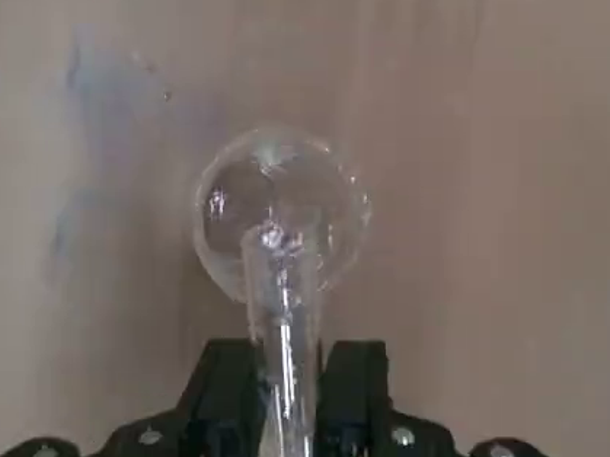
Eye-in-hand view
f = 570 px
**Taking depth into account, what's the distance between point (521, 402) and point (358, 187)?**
~7.8 in

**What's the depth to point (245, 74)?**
~13.1 in

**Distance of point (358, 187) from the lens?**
~14.1 in

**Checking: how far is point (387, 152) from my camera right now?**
~14.2 in

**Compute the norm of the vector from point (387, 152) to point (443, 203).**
~2.1 in

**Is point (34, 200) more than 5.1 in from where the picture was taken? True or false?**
true

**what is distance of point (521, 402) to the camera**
~15.8 in

